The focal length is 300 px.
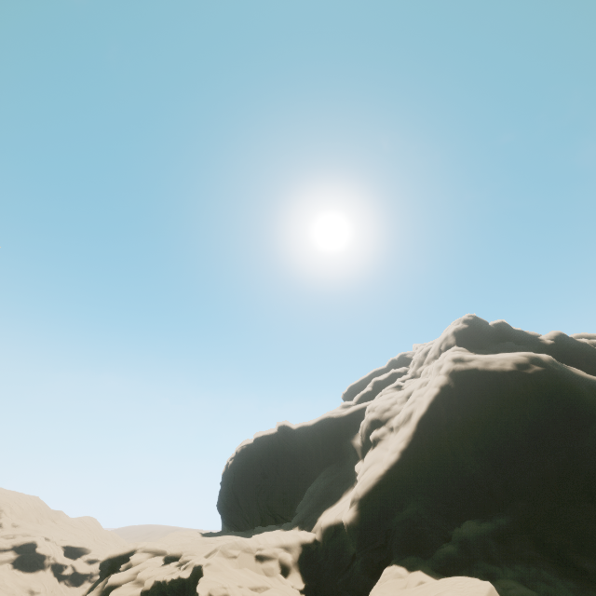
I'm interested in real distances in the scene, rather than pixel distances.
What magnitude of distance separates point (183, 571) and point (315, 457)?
22595mm

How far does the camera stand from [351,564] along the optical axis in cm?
2092

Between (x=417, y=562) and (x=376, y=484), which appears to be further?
(x=376, y=484)

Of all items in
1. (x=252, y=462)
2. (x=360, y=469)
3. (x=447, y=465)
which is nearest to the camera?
(x=447, y=465)

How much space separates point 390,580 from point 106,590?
22163 millimetres

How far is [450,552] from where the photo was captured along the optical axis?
1709cm

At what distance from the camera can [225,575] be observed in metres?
17.6

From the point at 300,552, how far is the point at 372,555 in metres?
6.47

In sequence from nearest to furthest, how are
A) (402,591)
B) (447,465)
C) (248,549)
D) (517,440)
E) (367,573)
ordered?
(402,591) < (367,573) < (248,549) < (517,440) < (447,465)

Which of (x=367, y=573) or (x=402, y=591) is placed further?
(x=367, y=573)

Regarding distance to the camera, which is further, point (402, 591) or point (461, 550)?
point (461, 550)

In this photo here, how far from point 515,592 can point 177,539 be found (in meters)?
30.3

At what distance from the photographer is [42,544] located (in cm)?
6072

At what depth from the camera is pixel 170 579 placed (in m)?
19.3

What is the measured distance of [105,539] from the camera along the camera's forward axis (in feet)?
256

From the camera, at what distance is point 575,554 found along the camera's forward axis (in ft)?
55.0

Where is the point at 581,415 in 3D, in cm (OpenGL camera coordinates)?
(2056, -854, -2161)

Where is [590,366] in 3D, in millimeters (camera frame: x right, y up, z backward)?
(36241, -8470, -36875)

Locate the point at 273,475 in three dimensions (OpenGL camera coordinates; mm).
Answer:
(-3346, -24054, -40406)

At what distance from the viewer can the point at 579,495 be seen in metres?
19.7

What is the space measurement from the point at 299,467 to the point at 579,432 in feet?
99.9

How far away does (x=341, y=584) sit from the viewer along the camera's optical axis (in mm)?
19969

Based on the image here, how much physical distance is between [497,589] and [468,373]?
16929 millimetres
